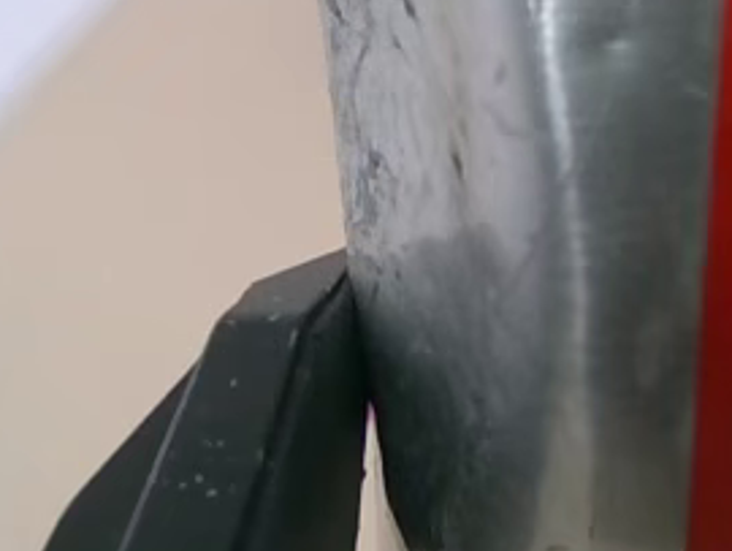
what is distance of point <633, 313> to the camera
6.1 cm
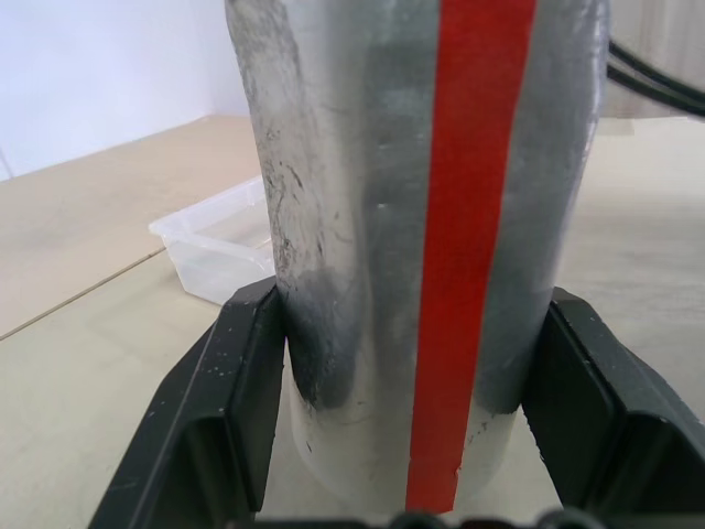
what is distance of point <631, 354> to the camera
6.8 cm
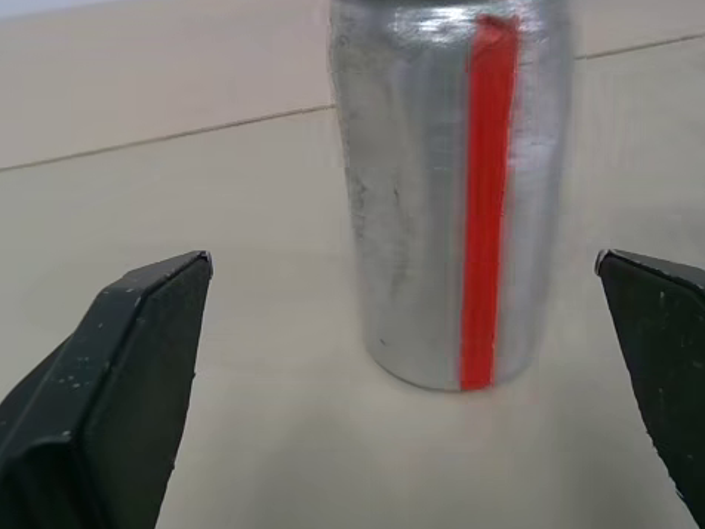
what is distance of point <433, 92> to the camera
10.7 cm
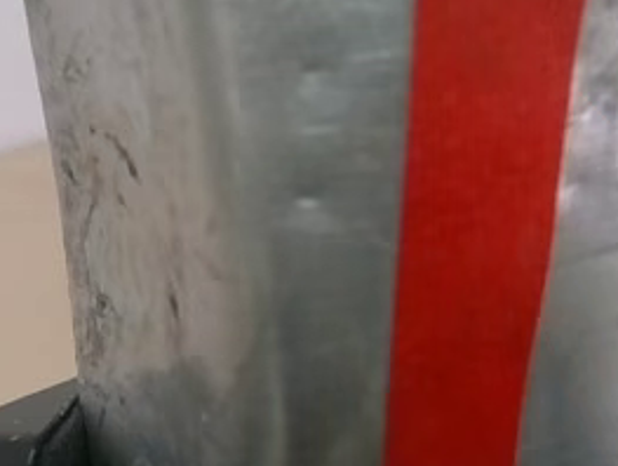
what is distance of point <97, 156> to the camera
6.8 cm
